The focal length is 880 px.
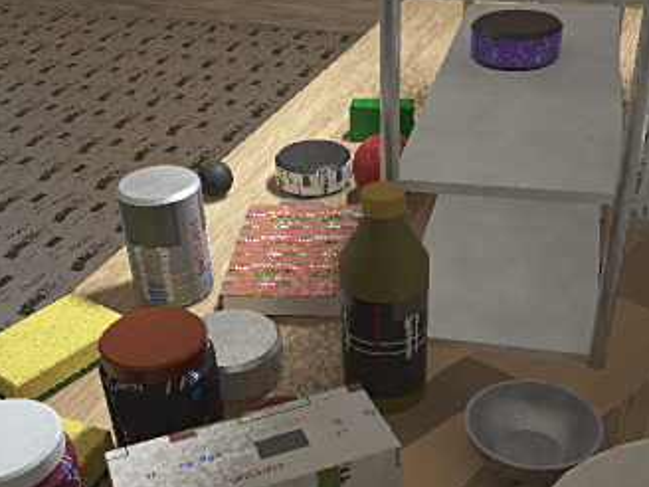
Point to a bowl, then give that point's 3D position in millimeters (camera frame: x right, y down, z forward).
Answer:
[533,430], at (150, 134, 622)

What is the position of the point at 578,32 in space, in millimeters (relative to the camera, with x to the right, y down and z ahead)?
(260, -214, 933)

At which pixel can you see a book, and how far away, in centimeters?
[289,260], 81.0 centimeters

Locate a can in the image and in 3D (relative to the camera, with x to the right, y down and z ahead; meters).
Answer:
(517, 40), at (0.175, -0.182, 0.825)

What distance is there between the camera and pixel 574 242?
2.757ft

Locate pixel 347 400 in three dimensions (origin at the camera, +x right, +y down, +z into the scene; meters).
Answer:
(0.014, 0.093, 0.515)

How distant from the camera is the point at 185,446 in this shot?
487mm

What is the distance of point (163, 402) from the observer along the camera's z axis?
55.7 cm

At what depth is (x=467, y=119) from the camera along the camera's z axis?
74.8 cm

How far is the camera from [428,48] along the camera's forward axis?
1.40 metres

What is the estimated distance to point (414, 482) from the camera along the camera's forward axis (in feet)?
1.93

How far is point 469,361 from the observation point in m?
0.70

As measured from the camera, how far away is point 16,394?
0.67 meters
